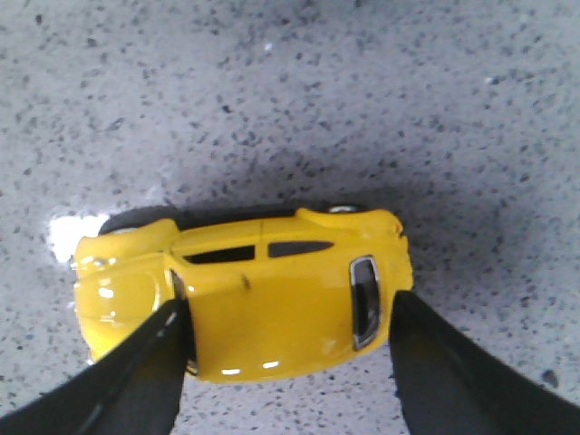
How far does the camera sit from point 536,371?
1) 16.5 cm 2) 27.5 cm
1) 16.5 cm
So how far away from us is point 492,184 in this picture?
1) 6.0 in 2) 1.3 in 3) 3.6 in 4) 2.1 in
1) 6.0 in
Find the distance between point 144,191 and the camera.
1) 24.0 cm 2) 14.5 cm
2) 14.5 cm
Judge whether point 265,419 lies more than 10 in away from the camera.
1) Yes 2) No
2) No
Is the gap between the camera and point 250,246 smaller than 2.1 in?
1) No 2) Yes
1) No
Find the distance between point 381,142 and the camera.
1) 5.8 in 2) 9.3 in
1) 5.8 in
